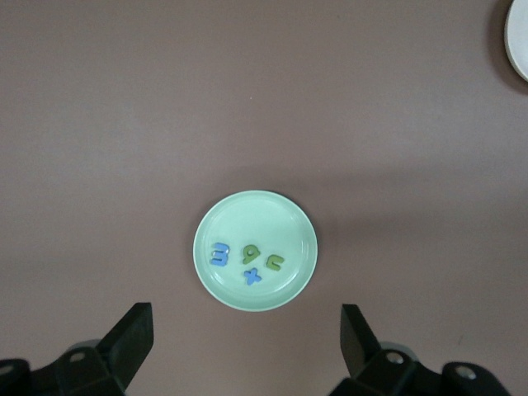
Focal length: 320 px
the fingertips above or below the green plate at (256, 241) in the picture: below
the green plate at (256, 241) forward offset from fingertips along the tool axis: 37 cm
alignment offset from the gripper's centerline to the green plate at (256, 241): left by 1 cm, then down by 4 cm
